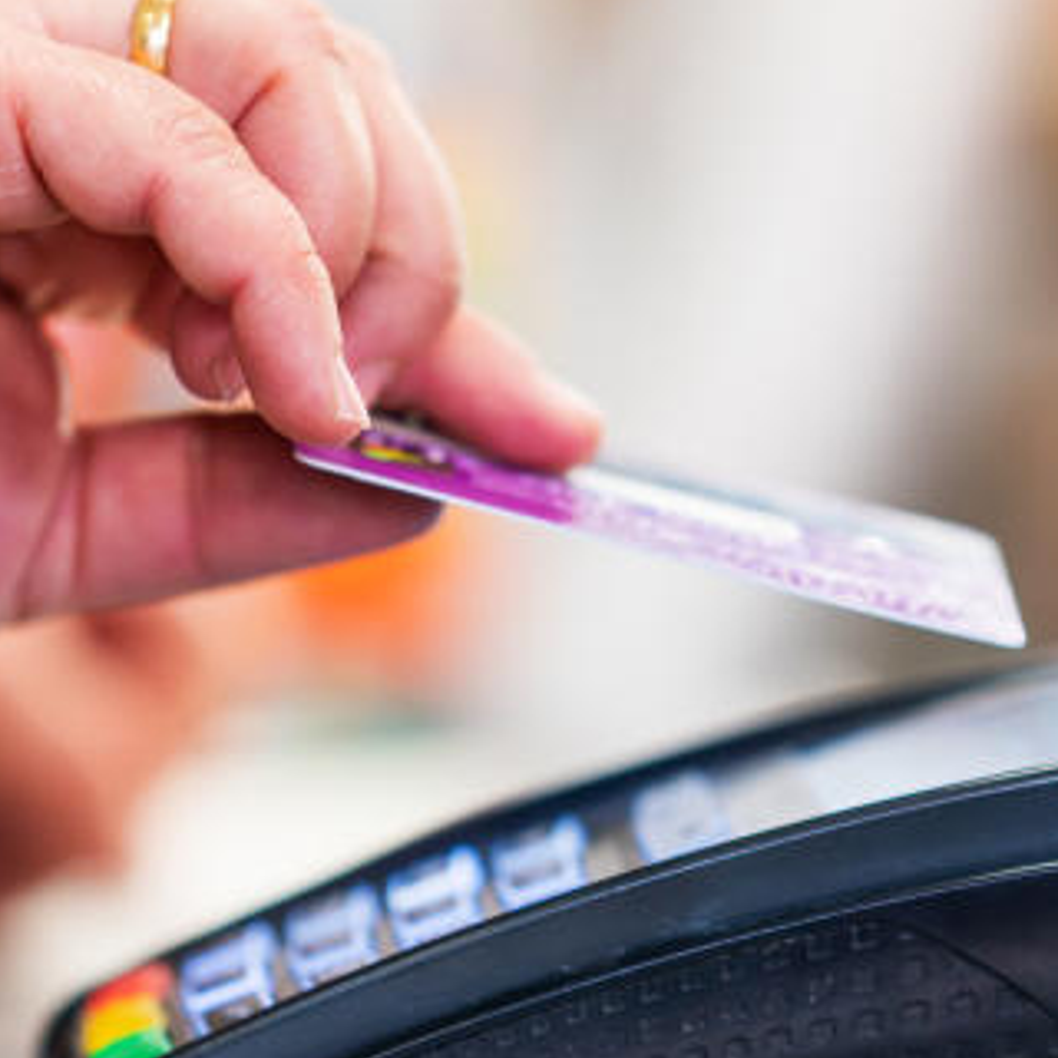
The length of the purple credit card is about 8.2 cm.
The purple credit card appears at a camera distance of 39.0 cm.
